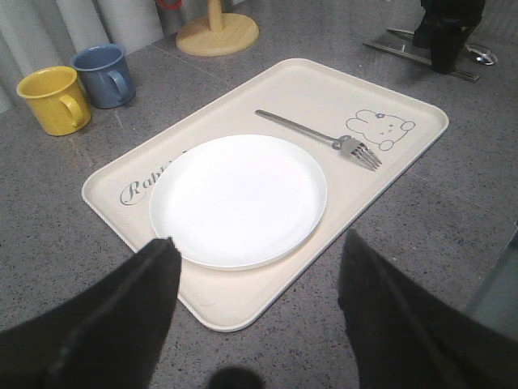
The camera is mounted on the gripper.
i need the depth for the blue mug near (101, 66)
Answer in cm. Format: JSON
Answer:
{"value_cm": 53.5}
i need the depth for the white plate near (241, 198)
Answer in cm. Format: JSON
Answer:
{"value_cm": 42.6}
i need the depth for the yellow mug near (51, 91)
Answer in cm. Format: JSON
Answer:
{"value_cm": 54.5}
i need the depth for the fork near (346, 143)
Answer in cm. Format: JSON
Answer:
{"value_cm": 47.0}
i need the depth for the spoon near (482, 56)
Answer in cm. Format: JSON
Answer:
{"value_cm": 58.7}
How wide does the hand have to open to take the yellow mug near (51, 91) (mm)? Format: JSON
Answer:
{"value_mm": 67}
